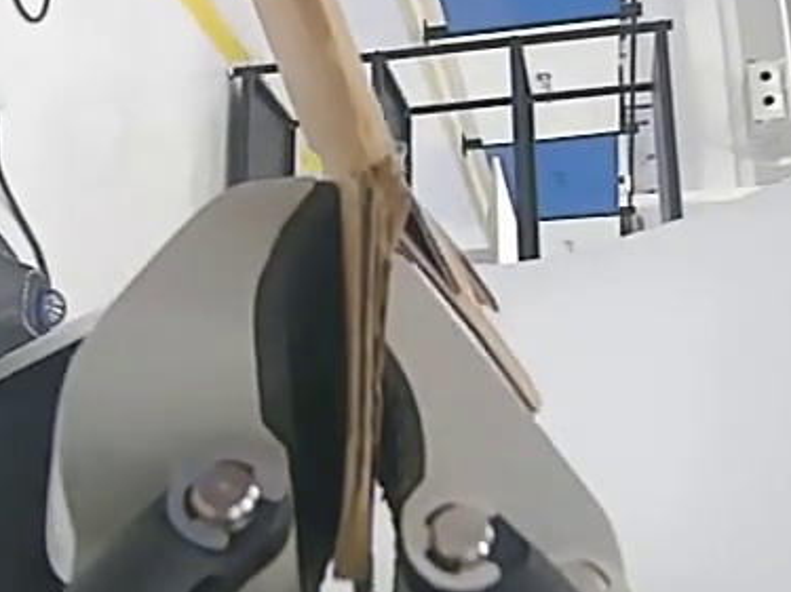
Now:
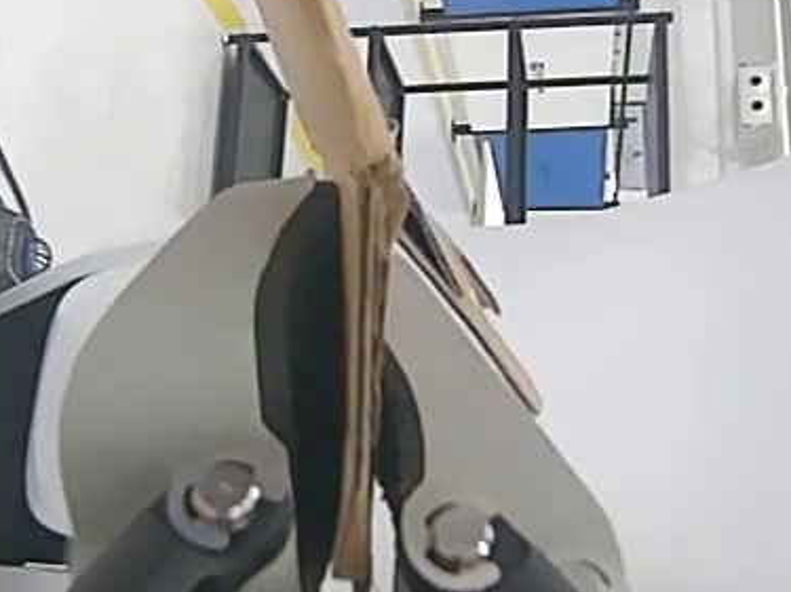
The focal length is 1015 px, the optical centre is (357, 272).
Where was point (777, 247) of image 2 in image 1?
[762, 279]
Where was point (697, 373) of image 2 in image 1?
[691, 408]
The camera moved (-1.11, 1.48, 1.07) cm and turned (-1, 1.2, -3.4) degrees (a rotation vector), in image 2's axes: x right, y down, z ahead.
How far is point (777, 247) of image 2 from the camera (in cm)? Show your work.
Match in image 1: (762, 279)
Lens distortion: small
With the camera's turn undone = (762, 279) rotated by (1, -1.2, 3.4) degrees = (737, 284)
Parallax in x = 737 - 777 = -40 px
Pixels from centre = 737 - 357 = 380 px
Depth = (focal length * move right - pixels from centre * move ahead) / parallax = (1015 * (-1.11) - 380 * 1.07) / (-40) = (-1126.65 - 406.6) / (-40) = -1533.25 / (-40) = 38.3 cm
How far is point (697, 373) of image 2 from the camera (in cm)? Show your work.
Match in image 1: (691, 408)
Lens distortion: small
With the camera's turn undone = (691, 408) rotated by (1, -1.2, 3.4) degrees = (659, 408)
Parallax in x = 659 - 697 = -38 px
Pixels from centre = 659 - 357 = 302 px
Depth = (focal length * move right - pixels from centre * move ahead) / parallax = (1015 * (-1.11) - 302 * 1.07) / (-38) = (-1126.65 - 323.14) / (-38) = -1449.79 / (-38) = 38.2 cm
